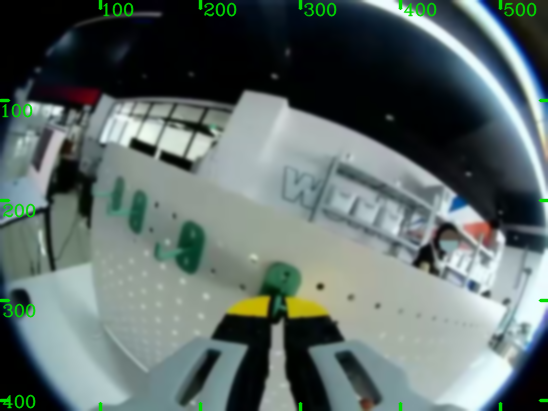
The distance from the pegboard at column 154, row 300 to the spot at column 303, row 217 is 8 feet.
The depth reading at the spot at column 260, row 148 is 8 feet.
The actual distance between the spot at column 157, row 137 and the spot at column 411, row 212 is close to 18 feet.
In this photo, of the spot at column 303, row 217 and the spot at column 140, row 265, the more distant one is the spot at column 303, row 217.
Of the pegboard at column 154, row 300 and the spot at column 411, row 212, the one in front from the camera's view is the pegboard at column 154, row 300.
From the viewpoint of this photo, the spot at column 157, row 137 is 11 feet away.
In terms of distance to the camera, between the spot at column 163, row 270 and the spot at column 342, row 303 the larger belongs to the spot at column 163, row 270.
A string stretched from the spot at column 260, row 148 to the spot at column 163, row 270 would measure 8 feet.
